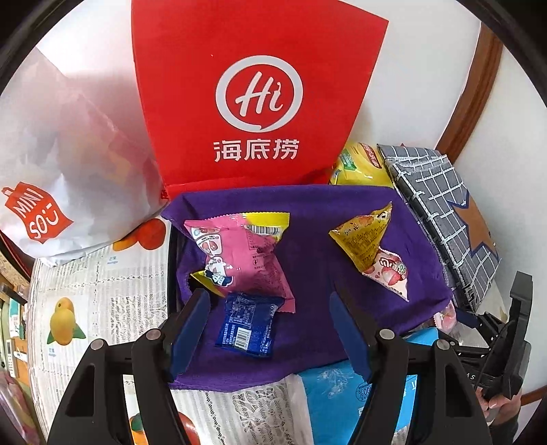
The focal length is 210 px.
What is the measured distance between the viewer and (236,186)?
0.25 meters

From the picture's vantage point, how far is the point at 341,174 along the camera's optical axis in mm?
289

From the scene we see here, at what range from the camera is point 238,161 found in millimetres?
223

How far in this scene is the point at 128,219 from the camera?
21.7 centimetres

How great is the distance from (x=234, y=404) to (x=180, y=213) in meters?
0.21

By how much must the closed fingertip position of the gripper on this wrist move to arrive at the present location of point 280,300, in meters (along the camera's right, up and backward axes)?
(0.010, -0.021, -0.052)

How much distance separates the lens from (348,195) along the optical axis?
0.932ft

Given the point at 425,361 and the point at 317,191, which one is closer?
the point at 425,361

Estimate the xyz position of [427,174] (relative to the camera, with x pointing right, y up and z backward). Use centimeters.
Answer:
(32.9, 13.2, -32.9)

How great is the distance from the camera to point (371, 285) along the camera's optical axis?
0.752 feet

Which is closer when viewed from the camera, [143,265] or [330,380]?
[330,380]

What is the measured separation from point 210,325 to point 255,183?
0.17 metres

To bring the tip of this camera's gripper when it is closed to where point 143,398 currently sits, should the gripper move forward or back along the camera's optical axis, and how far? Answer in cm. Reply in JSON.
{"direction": "back", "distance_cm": 9.0}

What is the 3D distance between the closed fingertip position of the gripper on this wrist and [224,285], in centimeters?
6.4

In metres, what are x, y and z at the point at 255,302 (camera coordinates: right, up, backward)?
(-0.012, -0.057, -0.178)

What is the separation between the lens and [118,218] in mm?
202

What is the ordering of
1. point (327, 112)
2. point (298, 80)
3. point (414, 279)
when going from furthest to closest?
point (414, 279) → point (327, 112) → point (298, 80)

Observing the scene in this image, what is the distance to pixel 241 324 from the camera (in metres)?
0.17

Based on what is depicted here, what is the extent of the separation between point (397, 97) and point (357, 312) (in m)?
0.43

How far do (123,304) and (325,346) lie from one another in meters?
0.22

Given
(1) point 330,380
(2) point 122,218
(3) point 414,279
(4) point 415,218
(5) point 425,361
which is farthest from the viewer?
(4) point 415,218

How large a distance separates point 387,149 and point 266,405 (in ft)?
1.40

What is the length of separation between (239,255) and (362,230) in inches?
5.72

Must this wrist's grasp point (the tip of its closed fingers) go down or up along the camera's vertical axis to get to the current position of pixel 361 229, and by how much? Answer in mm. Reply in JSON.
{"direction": "up", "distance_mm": 44}

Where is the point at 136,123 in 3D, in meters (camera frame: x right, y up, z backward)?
(-0.187, 0.161, -0.218)

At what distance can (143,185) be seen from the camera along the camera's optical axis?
222 mm

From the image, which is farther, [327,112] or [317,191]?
[317,191]
